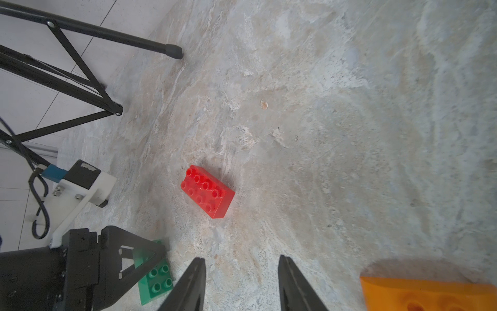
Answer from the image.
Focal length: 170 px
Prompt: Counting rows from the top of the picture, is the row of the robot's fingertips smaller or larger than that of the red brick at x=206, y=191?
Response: larger

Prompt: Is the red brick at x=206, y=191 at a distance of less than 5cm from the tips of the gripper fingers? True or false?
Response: false

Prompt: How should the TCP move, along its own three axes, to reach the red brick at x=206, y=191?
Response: left by 3.9cm, down by 2.4cm, forward by 9.7cm

